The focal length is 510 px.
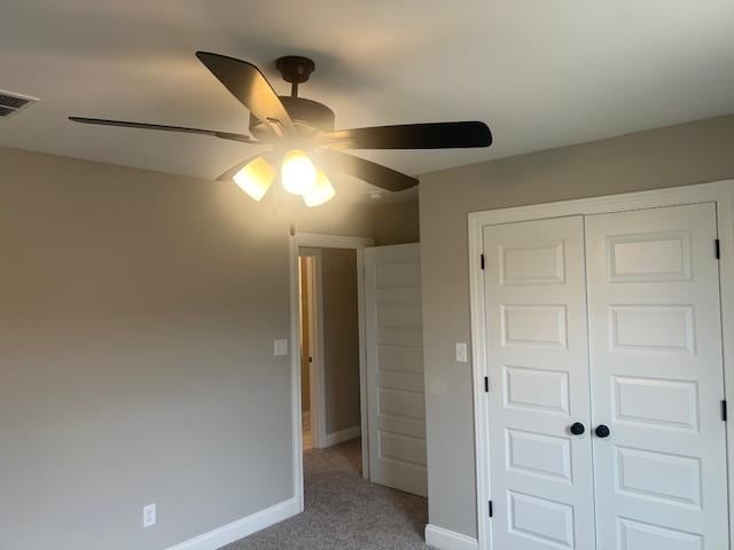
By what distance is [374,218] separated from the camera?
4.54 m

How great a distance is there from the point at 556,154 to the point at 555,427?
1465mm

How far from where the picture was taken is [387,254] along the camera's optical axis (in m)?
4.06

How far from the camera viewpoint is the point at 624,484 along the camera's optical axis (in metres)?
2.51

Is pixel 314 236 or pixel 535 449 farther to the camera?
pixel 314 236

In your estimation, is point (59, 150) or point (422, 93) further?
point (59, 150)

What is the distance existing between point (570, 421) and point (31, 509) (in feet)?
8.93

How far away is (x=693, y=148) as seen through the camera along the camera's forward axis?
2.32 m

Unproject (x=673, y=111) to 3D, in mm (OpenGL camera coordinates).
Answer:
(1316, 701, -2176)

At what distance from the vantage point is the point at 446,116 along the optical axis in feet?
7.07

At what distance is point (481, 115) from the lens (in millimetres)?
2162

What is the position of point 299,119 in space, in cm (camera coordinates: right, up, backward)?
(-21, 48, -156)

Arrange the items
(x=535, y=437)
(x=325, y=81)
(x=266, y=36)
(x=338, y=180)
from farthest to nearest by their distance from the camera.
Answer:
(x=338, y=180) → (x=535, y=437) → (x=325, y=81) → (x=266, y=36)

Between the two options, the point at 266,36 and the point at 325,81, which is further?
the point at 325,81

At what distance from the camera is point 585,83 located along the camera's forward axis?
72.9 inches

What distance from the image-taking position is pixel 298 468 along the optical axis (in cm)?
365

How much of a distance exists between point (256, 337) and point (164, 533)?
1.26m

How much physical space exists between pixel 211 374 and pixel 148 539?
3.16 ft

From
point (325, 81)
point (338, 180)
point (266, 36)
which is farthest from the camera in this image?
point (338, 180)

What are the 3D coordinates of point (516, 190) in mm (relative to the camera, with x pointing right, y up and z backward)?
(843, 475, -2855)

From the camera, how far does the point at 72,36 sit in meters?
1.44

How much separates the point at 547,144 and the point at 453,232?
29.2 inches

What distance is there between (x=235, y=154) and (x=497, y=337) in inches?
69.7
